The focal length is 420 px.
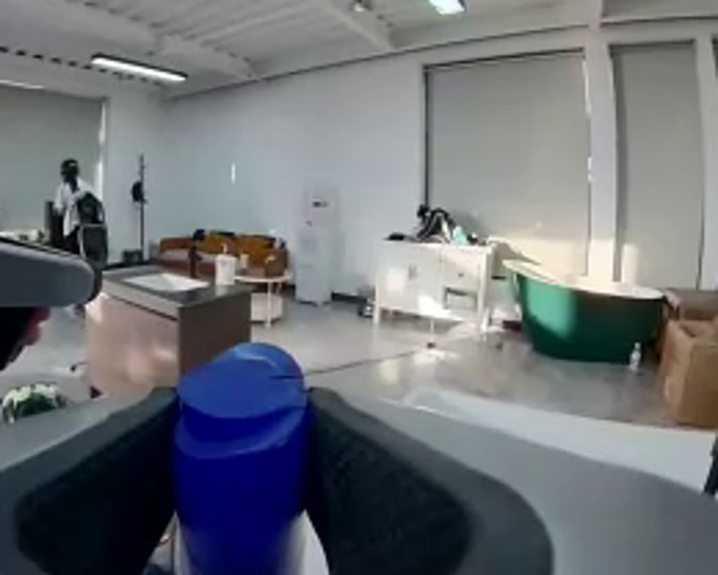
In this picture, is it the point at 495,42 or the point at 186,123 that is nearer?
the point at 495,42

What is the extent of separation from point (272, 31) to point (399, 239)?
2550 mm

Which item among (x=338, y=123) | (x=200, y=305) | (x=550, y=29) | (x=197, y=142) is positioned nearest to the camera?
(x=200, y=305)

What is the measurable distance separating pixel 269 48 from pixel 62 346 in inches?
153.76

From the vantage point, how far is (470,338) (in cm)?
399.1

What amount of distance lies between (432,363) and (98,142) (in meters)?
5.149

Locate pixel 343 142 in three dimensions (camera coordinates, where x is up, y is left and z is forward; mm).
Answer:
(1663, 132, 4689)

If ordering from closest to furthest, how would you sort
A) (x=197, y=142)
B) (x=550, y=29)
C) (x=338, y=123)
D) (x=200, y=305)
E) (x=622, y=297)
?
1. (x=200, y=305)
2. (x=622, y=297)
3. (x=550, y=29)
4. (x=338, y=123)
5. (x=197, y=142)

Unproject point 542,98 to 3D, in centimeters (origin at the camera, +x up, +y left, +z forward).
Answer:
(174.1, -188.1, 385.1)

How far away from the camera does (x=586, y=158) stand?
12.516ft

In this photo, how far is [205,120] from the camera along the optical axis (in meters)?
5.405

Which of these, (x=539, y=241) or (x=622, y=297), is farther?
(x=539, y=241)

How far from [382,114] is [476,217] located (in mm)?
1497

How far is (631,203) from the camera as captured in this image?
366.8 cm

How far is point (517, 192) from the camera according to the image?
413.7 cm

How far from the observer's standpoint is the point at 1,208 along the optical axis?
12.927 ft

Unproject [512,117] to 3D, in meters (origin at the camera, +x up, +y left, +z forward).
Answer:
(1.609, -1.593, 4.004)

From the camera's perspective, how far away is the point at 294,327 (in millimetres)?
4031

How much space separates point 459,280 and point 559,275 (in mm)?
992

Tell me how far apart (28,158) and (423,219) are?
16.161 ft

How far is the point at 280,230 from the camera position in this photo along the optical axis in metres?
5.268

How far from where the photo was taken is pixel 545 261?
163.50 inches

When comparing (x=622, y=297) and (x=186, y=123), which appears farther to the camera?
(x=186, y=123)
